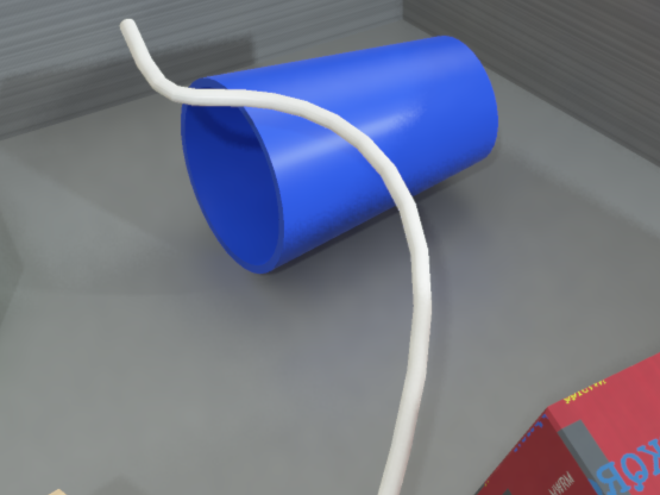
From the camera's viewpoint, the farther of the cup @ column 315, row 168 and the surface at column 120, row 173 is the surface at column 120, row 173.
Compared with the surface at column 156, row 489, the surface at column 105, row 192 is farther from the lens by 13.6cm.
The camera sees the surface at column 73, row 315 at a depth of 47.6cm.
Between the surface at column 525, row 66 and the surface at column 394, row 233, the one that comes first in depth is the surface at column 394, row 233.
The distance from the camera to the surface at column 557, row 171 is 54.6cm.
